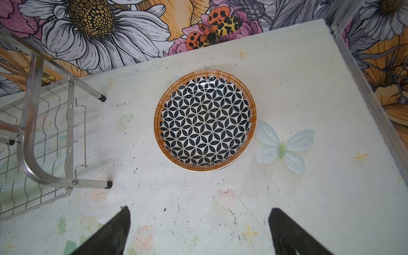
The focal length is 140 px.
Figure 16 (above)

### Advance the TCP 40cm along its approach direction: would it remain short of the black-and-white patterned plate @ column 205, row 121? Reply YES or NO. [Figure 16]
NO.

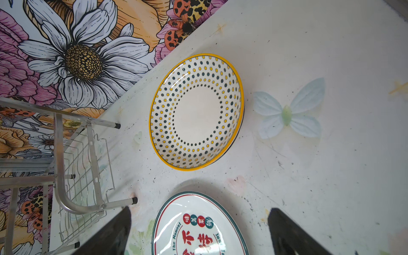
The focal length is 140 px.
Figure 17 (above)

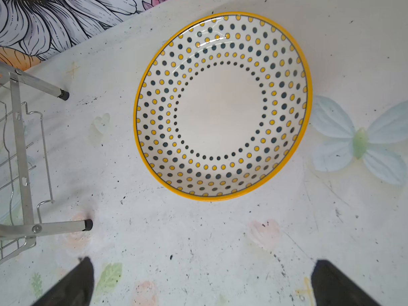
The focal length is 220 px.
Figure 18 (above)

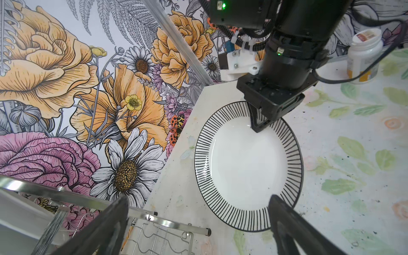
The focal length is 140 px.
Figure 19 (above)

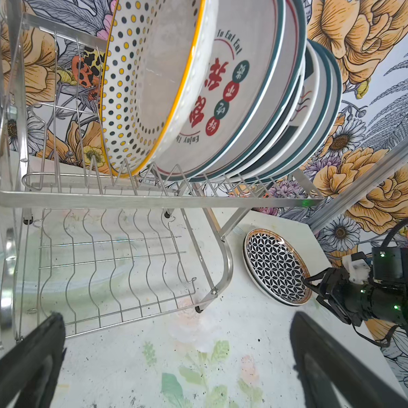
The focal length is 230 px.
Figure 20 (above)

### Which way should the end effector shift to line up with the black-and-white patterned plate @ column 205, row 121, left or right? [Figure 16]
right

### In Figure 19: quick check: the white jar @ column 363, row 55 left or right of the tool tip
right

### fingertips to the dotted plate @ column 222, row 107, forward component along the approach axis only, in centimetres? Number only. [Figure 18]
20.2

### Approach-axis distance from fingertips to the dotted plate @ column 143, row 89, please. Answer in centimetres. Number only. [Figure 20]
21.3

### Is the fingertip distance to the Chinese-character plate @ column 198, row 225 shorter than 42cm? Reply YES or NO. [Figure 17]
YES.

